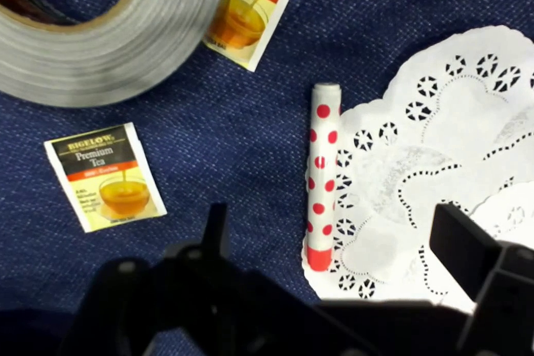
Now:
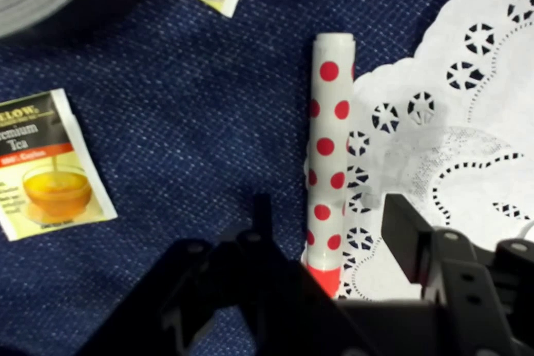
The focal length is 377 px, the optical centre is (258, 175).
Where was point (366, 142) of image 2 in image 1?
[349, 157]
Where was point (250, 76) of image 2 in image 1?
[267, 112]
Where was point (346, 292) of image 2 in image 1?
[336, 266]
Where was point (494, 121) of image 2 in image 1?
[439, 142]
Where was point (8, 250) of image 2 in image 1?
[83, 239]
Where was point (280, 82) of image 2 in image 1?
[288, 116]
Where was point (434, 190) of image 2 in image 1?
[399, 191]
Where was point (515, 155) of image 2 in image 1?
[455, 165]
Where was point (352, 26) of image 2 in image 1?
[339, 76]
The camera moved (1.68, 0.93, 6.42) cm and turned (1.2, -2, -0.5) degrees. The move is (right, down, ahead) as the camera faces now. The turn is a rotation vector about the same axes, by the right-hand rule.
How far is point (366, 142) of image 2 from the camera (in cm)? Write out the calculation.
In image 1: (349, 157)
Lens distortion: small
Corrected for the turn = (349, 157) rotated by (-1.2, 2, 0.5) degrees = (363, 166)
Shift in y = 166 − 142 = 24 px
Pixels from centre = 166 − 175 = -9 px
Depth = (focal length × move down − pixels from centre × move ahead) / shift = (377 × 0.93 − (-9) × 6.42) / 24 = (350.61 − (-57.78)) / 24 = 408.39 / 24 = 17.0 cm
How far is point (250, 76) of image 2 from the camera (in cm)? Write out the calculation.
In image 1: (267, 112)
Lens distortion: small
Corrected for the turn = (267, 112) rotated by (-1.2, 2, 0.5) degrees = (281, 120)
Shift in y = 120 − 76 = 44 px
Pixels from centre = 120 − 175 = -55 px
Depth = (focal length × move down − pixels from centre × move ahead) / shift = (377 × 0.93 − (-55) × 6.42) / 44 = (350.61 − (-353.1)) / 44 = 703.71 / 44 = 16.0 cm
